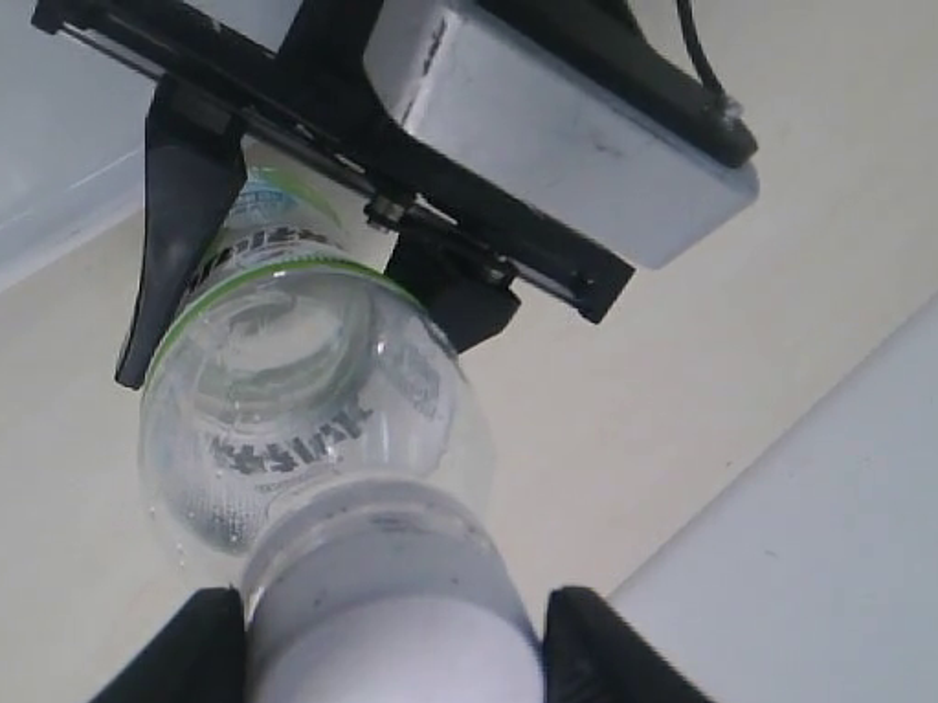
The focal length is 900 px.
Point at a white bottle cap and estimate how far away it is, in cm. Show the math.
Location: (366, 604)
Edge pixels: (250, 656), (535, 646)
Size in the image = √((535 − 250)² + (656 − 646)²) = 285 px
True size ≈ 3.3 cm
Distance = focal length × true size ÷ size in the image = 900 × 3.3 ÷ 285 = 10.4 cm
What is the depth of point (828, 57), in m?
0.42
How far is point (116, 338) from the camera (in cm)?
33.1
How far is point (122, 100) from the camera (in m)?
0.30
